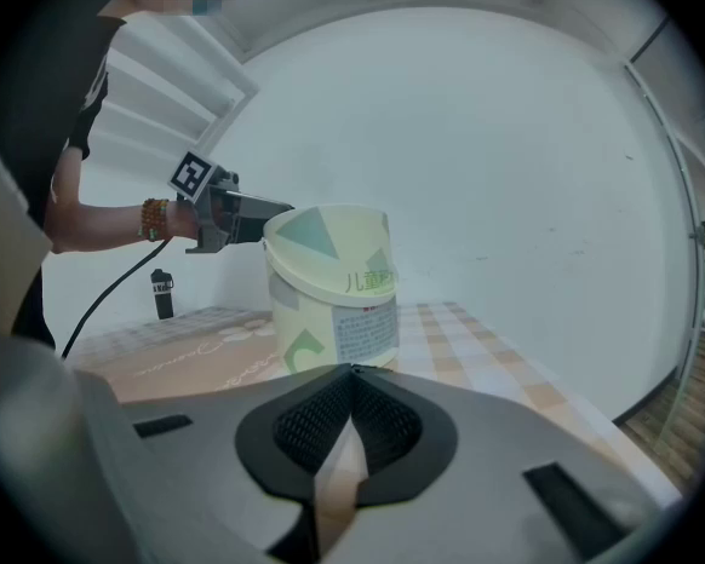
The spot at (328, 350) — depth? Approx. 0.182 m
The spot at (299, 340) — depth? Approx. 0.187 m
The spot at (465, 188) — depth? Approx. 0.449 m
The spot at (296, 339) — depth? Approx. 0.188 m
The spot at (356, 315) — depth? Approx. 0.186 m
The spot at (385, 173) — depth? Approx. 0.504 m
